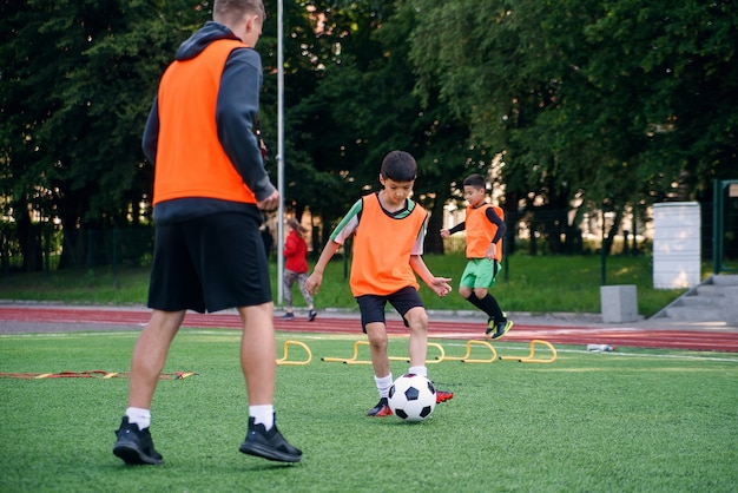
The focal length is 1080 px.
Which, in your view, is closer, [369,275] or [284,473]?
[284,473]

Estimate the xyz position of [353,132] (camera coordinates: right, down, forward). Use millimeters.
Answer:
(-671, -4798, 45438)

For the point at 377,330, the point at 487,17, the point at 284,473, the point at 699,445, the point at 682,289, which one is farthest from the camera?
the point at 487,17

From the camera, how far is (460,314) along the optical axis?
26.2 meters

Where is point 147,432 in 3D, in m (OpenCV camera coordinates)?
(-1.02, 0.86, 4.97)

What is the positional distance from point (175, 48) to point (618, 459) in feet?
116

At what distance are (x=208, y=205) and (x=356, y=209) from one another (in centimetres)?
263

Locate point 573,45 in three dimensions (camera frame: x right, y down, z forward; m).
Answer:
(5.66, -5.56, 29.80)

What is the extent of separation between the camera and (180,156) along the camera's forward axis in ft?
16.4

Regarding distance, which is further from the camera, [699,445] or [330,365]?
[330,365]

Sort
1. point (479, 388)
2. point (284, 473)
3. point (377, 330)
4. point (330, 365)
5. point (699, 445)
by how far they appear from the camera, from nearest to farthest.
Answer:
point (284, 473) < point (699, 445) < point (377, 330) < point (479, 388) < point (330, 365)

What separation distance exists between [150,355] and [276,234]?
32102 millimetres

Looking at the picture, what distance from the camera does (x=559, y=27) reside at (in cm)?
2986

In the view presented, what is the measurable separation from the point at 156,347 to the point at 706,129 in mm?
25581

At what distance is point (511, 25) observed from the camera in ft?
108

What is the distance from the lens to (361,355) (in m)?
12.6

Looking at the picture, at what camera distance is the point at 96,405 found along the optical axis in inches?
283

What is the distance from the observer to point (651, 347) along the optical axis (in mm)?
14859

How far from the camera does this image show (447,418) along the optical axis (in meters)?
6.82

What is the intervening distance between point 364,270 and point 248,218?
2.46 meters

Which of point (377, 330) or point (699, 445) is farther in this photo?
point (377, 330)

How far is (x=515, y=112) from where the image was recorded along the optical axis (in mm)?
36250

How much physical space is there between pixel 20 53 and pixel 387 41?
551 inches
